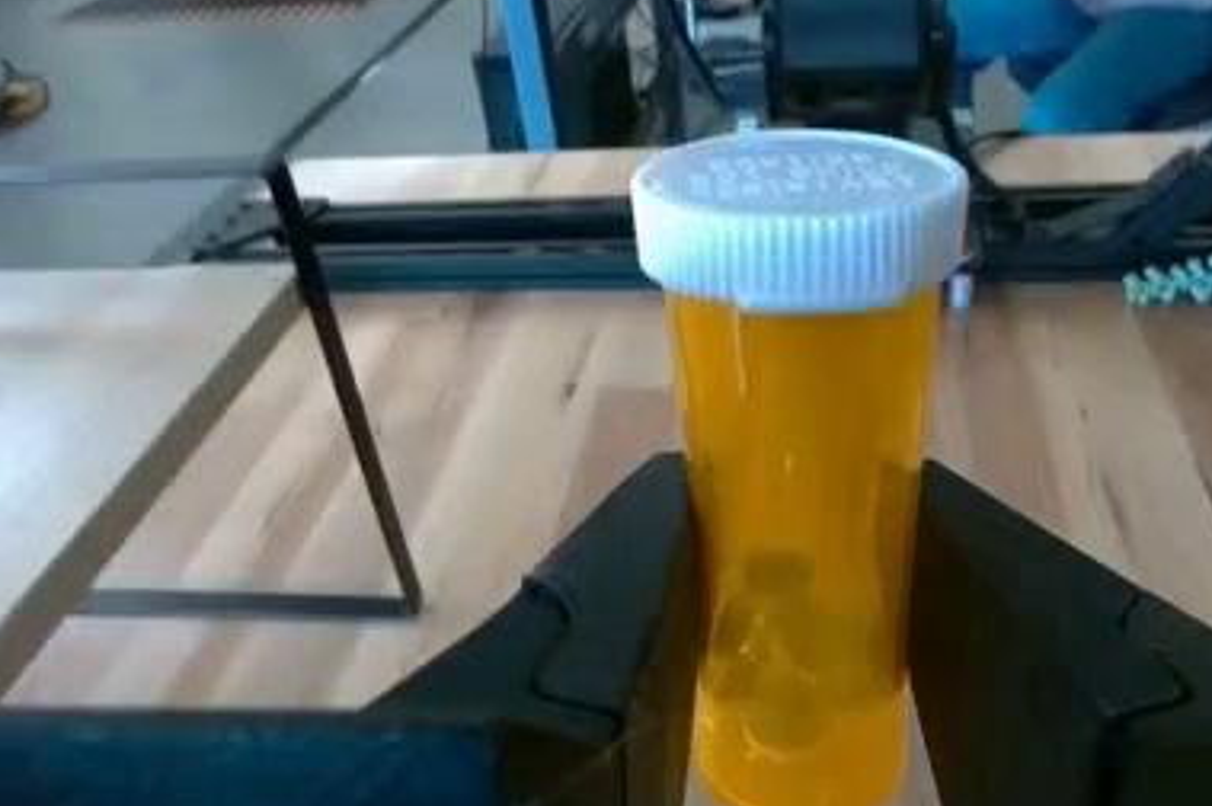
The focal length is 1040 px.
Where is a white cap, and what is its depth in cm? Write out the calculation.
Location: (794, 219)
Edges: (634, 220), (964, 220)
Apparent span = 964 - 634 = 330 px
Real span ~ 2.6 cm
Depth = focal length * real span / apparent span = 1040 * 2.6 / 330 = 8.2 cm
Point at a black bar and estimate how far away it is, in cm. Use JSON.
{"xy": [283, 190], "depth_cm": 28.7}
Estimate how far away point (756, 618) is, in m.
0.09
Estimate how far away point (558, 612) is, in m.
0.07
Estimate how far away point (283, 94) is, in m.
3.35
